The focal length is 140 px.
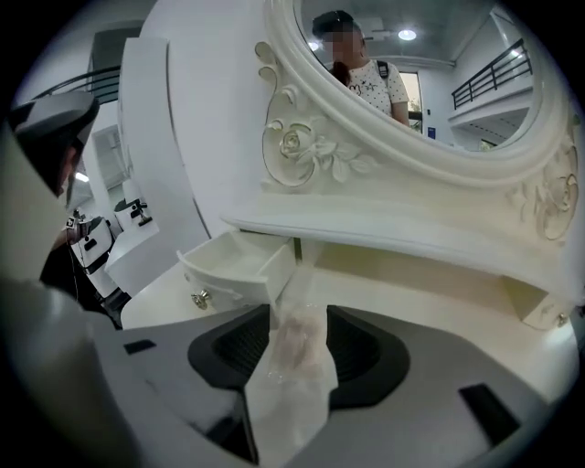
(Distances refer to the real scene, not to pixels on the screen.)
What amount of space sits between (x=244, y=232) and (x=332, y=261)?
16.3 centimetres

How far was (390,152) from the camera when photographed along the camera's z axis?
5.73 inches

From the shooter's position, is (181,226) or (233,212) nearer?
(233,212)

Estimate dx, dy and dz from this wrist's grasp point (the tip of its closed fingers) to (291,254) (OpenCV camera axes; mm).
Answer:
(1, -28, 92)

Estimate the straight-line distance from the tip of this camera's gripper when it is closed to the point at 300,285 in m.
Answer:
0.091

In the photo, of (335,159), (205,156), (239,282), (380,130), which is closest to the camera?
(239,282)

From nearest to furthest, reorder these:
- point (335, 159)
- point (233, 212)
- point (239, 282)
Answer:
point (239, 282)
point (335, 159)
point (233, 212)

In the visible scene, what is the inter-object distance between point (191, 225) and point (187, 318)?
723mm

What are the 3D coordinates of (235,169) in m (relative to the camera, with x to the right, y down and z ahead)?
(-0.189, -0.216, 0.394)

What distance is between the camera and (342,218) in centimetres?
17.7

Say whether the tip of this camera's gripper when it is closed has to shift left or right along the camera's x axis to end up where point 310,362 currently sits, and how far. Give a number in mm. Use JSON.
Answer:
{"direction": "right", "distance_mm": 23}

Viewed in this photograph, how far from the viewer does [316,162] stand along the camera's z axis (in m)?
0.216

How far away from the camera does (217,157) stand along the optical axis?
1.349 feet

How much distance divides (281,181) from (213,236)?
2.392 feet

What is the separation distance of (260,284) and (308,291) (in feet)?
0.327

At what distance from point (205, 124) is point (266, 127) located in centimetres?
35.2

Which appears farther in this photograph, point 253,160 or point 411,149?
point 253,160

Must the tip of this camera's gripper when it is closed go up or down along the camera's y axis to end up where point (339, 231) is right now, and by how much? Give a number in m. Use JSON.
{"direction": "up", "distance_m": 0.060}

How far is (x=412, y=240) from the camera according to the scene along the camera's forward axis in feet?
0.391

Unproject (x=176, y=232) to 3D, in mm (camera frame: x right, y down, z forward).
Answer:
(-661, -27, 638)

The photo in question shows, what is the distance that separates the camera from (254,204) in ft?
0.896

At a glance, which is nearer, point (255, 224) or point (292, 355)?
point (292, 355)

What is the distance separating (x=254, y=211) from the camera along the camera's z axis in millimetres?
235

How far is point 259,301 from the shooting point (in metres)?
0.126

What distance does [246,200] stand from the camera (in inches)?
17.39

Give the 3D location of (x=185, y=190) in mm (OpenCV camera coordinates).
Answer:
(-614, -263, 633)

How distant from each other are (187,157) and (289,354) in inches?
33.00
